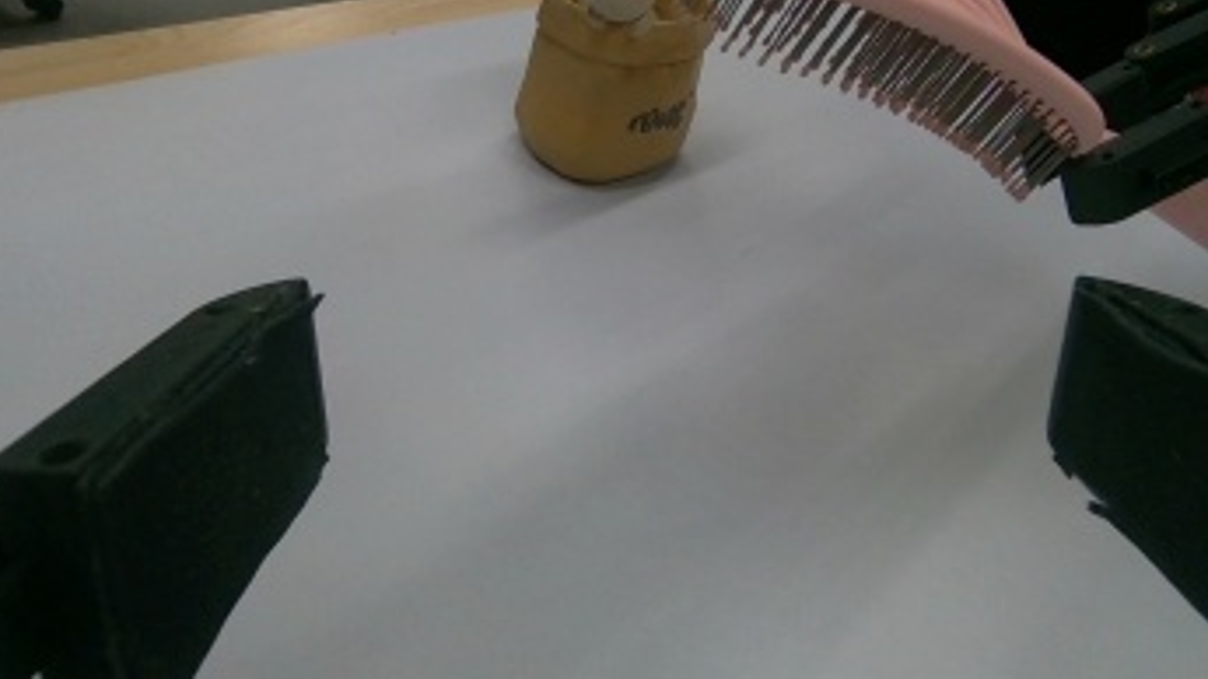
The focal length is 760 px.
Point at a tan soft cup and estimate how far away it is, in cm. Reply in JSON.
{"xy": [607, 99], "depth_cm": 32.2}
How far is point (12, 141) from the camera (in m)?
0.310
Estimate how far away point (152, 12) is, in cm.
168.1
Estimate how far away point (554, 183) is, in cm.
34.8
